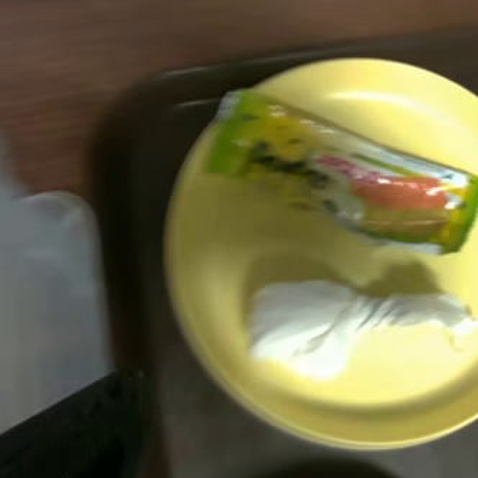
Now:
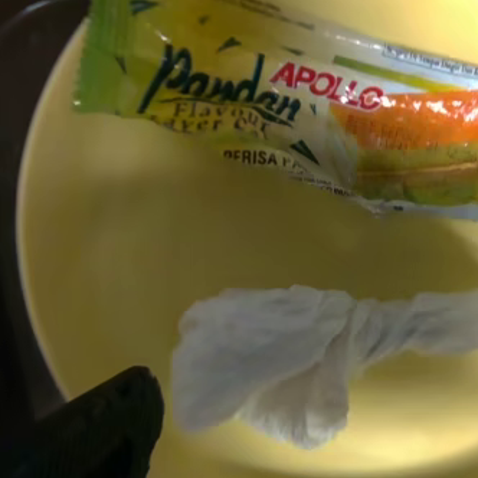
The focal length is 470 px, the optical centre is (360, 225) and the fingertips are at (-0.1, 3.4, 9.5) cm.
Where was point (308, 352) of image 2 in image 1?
[326, 321]
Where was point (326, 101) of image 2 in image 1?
[345, 177]
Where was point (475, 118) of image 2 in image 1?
[434, 194]
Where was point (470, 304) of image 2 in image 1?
[421, 297]
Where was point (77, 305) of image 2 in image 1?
[195, 280]
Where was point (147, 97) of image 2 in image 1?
[245, 167]
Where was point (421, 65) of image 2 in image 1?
[403, 161]
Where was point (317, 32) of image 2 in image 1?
[345, 139]
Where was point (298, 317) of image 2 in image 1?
[323, 299]
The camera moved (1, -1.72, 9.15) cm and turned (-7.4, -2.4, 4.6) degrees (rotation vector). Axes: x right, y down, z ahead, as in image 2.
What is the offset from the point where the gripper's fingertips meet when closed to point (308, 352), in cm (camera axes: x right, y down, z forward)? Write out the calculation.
Match in image 1: (326, 321)
Lens distortion: small
Without the rotation = (326, 321) rotated by (7.4, 2.4, -4.6) degrees = (351, 261)
Parallax in y = 261 - 352 = -91 px
Pixels from centre = 261 - 225 = 36 px
Depth = (focal length * move down - pixels from centre * move ahead) / parallax = (470 * (-1.72) - 36 * 9.15) / (-91) = (-808.4 - 329.4) / (-91) = -1137.8 / (-91) = 12.5 cm
Right of the camera = (x - centre x) * depth / focal length = (308 - 360) * 12.5 / 470 = -1.4 cm
Down from the camera = (y - centre y) * depth / focal length = (352 - 225) * 12.5 / 470 = 3.4 cm
From the fingertips = (right, down, depth) - fingertips = (-1.4, 3.4, 12.5) - (-0.1, 3.4, 9.5) = (-1.3, 0.0, 3.0) cm
Between the fingers? no
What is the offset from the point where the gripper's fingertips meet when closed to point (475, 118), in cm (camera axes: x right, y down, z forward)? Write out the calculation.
Match in image 1: (434, 194)
Lens distortion: small
Without the rotation = (434, 194) rotated by (7.4, 2.4, -4.6) degrees = (451, 125)
Parallax in x = 451 - 475 = -24 px
Pixels from centre = 451 - 360 = 91 px
Depth = (focal length * move right - pixels from centre * move ahead) / parallax = (470 * 1 - 91 * 9.15) / (-24) = (470 - 832.65) / (-24) = -362.65 / (-24) = 15.1 cm
Right of the camera = (x - centre x) * depth / focal length = (475 - 360) * 15.1 / 470 = 3.7 cm
Down from the camera = (y - centre y) * depth / focal length = (118 - 225) * 15.1 / 470 = -3.4 cm
From the fingertips = (right, down, depth) - fingertips = (3.7, -3.4, 15.1) - (-0.1, 3.4, 9.5) = (3.8, -6.8, 5.6) cm
Between the fingers? no
